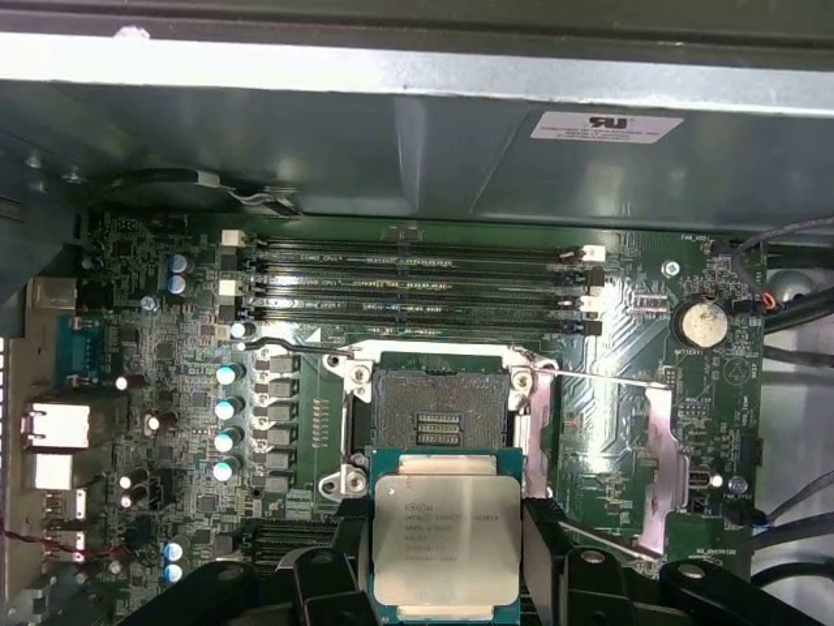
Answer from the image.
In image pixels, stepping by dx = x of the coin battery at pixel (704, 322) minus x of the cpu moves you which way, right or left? right
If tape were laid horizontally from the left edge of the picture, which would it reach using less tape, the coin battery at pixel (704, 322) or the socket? the socket
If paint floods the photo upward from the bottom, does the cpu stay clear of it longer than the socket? no
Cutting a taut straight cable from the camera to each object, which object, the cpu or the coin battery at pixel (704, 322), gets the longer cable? the coin battery
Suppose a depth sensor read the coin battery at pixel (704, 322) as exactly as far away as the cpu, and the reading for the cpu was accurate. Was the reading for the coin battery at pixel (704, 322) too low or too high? too low
